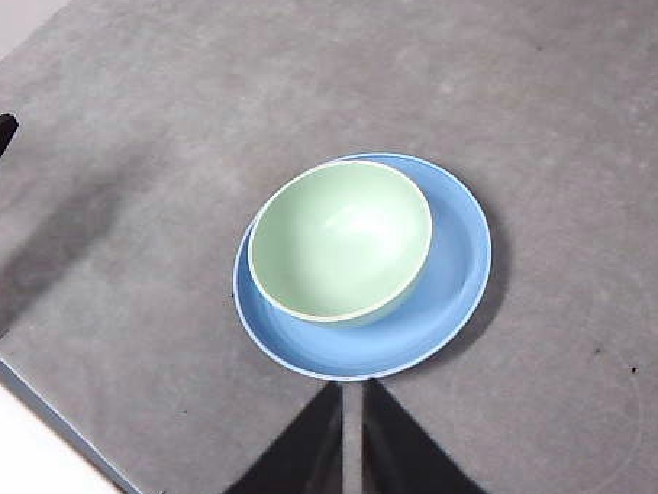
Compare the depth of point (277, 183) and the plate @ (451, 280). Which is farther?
Point (277, 183).
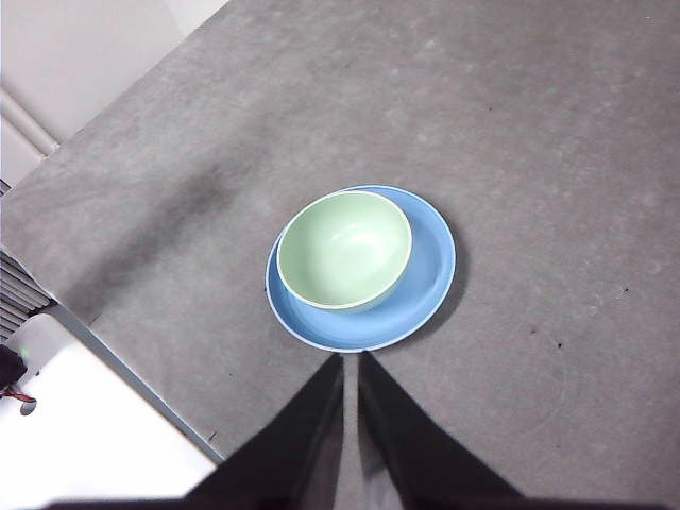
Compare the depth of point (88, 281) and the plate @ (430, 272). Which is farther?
Point (88, 281).
